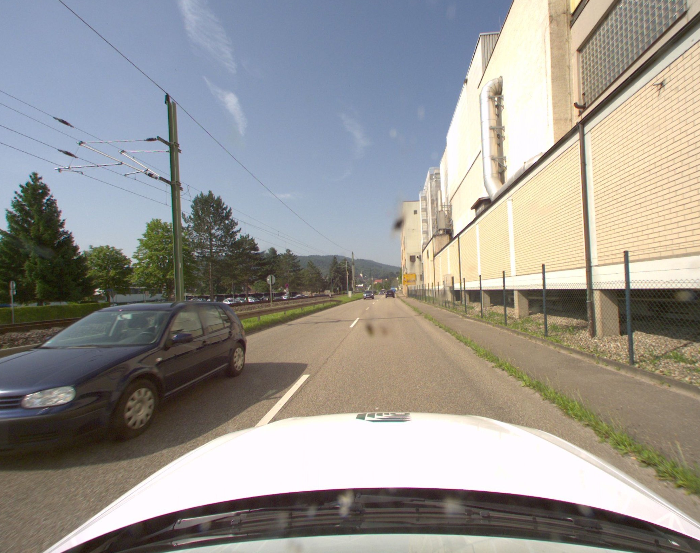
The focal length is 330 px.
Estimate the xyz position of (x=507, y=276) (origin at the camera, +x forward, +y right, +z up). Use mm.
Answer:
(12685, 6401, 8)

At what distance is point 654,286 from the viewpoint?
17.2 ft

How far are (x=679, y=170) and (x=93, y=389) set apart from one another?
8.84m

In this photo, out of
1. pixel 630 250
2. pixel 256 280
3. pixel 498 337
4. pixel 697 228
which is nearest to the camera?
pixel 697 228

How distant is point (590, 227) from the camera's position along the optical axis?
23.0 ft

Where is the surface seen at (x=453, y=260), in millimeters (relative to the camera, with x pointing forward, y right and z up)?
(24604, 8080, 1218)

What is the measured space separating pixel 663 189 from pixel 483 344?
4.81m

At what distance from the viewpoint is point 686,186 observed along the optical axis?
4.57 metres

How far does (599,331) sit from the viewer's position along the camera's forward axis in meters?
6.91

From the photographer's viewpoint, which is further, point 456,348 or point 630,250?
point 456,348

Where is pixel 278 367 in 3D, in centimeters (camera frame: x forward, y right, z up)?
(679, -140, -184)

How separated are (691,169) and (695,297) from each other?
3834 millimetres

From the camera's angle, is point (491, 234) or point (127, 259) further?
point (127, 259)

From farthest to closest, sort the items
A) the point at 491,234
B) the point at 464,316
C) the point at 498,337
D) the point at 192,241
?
the point at 192,241 → the point at 464,316 → the point at 491,234 → the point at 498,337

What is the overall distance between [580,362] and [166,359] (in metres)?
6.80

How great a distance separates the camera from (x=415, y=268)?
2450 inches

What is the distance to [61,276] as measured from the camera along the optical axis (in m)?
33.7

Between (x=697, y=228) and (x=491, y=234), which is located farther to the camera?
(x=491, y=234)

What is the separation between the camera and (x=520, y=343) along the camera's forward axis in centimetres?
787

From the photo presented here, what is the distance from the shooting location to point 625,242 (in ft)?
19.4

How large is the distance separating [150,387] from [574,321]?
10.3 meters

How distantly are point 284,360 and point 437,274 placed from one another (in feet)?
98.1

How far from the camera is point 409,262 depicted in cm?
6250
